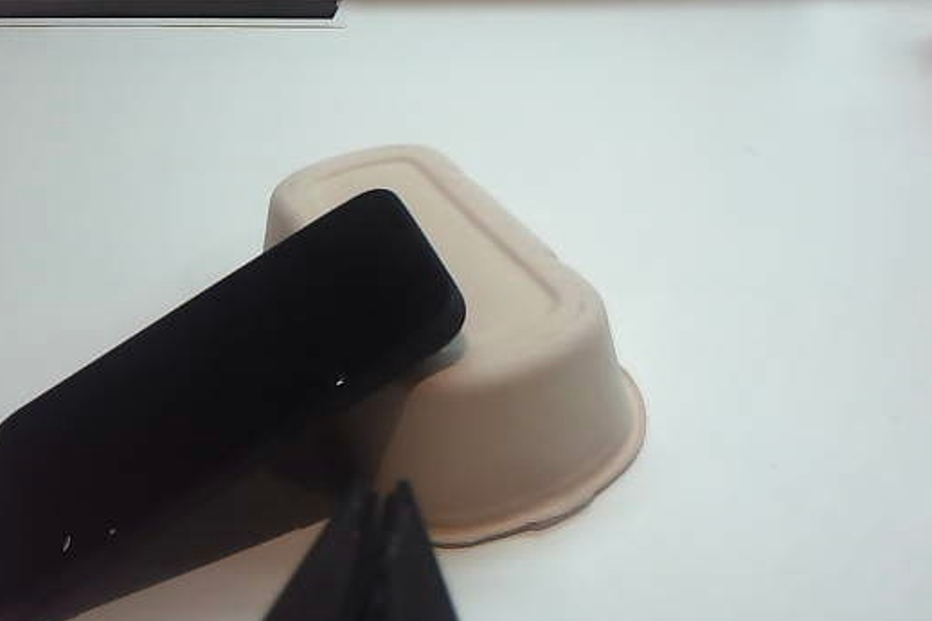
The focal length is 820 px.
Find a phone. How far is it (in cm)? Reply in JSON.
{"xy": [216, 398], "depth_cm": 24.8}
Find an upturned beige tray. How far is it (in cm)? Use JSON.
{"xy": [506, 364], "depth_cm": 24.3}
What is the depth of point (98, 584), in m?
0.234
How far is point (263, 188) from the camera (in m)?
0.438
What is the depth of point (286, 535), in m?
0.259
